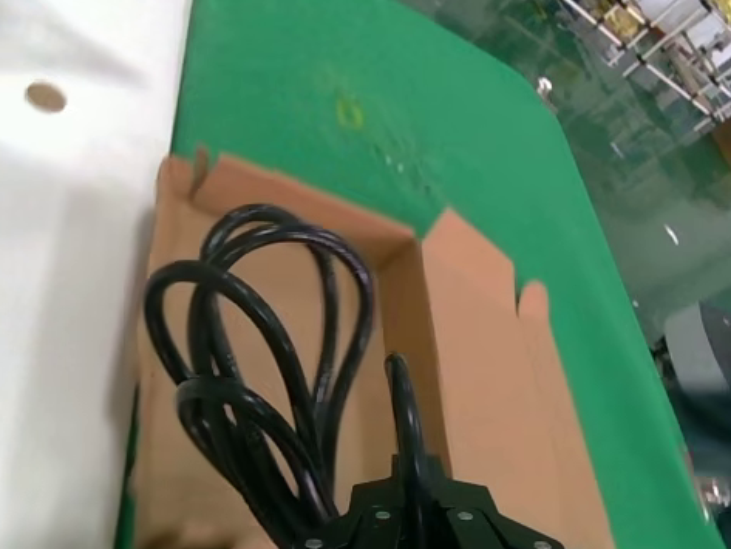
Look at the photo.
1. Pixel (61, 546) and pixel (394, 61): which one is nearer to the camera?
Pixel (61, 546)
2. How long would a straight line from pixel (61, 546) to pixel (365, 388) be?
8.7 in
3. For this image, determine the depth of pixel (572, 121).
134.2 in
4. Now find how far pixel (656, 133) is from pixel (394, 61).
159.2 in
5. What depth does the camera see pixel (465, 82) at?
33.1 in
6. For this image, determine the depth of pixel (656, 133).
164.8 in
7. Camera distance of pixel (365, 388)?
17.8 in
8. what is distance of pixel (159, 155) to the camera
18.1 in
